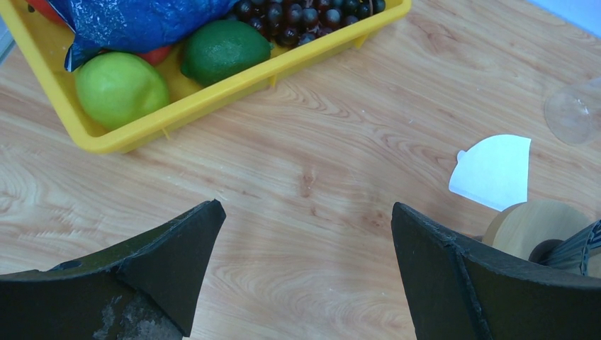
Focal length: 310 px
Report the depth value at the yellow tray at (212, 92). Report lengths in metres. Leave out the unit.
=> 0.272
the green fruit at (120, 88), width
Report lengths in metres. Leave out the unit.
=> 0.066
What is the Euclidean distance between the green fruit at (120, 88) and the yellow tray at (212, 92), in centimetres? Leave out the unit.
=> 7.2
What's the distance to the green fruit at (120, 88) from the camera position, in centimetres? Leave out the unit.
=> 24.6
